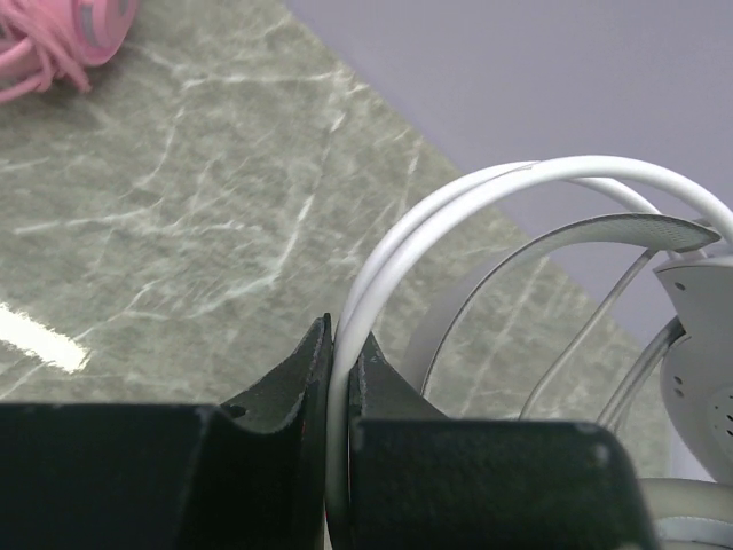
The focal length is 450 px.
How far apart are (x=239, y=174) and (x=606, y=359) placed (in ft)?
1.81

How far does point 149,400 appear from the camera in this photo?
307 mm

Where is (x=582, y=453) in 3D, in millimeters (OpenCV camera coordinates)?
(16, 13, 32)

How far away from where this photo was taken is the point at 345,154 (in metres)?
0.46

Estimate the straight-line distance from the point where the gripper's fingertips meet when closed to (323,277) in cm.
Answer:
26.2

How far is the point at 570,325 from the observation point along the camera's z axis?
1.977 feet

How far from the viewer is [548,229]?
0.58 m

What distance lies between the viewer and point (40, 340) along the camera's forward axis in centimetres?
28.2

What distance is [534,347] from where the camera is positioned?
0.55 m

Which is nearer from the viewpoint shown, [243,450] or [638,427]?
[243,450]

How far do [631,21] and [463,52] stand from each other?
14.4 centimetres

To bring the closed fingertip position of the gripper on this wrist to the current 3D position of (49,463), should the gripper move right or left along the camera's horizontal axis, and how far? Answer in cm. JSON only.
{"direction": "left", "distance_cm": 1.6}

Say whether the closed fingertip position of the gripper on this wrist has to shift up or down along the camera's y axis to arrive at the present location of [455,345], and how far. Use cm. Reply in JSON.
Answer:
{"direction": "down", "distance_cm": 5.4}

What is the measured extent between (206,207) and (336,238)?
0.12 metres

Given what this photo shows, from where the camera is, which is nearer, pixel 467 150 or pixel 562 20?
pixel 562 20

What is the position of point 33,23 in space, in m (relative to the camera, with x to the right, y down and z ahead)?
(-0.192, -0.147, 0.258)

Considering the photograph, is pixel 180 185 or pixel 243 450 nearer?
pixel 243 450

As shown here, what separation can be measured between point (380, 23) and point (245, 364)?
1.165ft

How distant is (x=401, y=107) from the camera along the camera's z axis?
1.692 feet

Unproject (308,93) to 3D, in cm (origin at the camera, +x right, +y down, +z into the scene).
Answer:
(-5.7, -18.7, 45.3)

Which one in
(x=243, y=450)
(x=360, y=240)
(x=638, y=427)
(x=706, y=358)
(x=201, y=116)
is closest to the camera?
(x=243, y=450)

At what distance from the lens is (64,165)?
314 millimetres

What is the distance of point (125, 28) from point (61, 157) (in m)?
0.10

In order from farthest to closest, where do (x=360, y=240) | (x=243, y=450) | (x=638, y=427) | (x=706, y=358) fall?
(x=638, y=427), (x=360, y=240), (x=706, y=358), (x=243, y=450)

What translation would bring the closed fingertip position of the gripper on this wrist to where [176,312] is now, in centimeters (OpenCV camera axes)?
(-13.4, 0.8, 18.3)

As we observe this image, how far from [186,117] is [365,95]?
206 millimetres

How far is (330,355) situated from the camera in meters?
0.11
